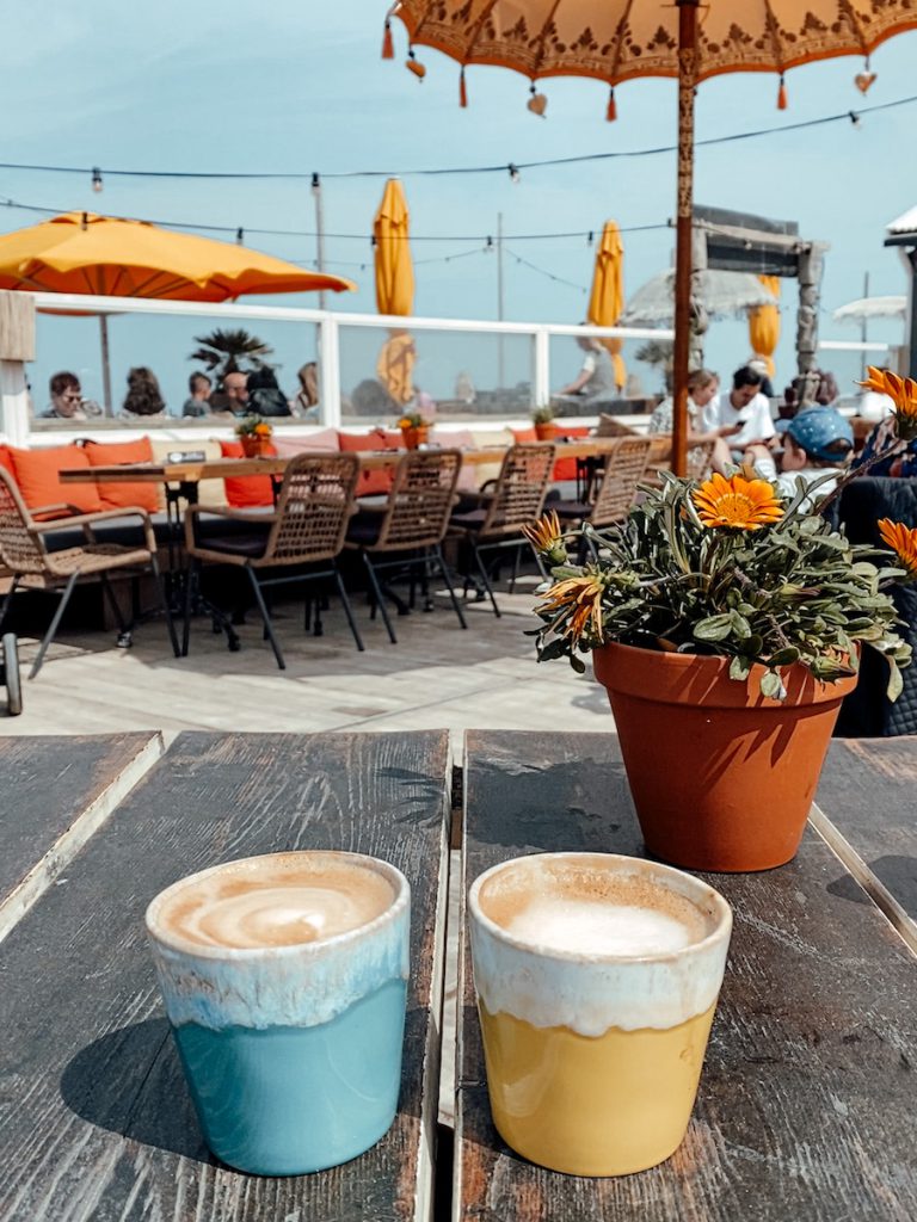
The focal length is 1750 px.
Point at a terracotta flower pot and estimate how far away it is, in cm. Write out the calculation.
Pixel: (718, 754)
Endpoints: (598, 649), (801, 832)
Apparent span = sqrt((801 - 598)**2 + (832 - 649)**2) = 273 px
Physical span ~ 15.5 cm
Distance = focal length * physical span / apparent span = 1750 * 15.5 / 273 = 99.4 cm
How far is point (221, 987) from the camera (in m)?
0.794
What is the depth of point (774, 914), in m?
0.955
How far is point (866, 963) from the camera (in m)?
0.917
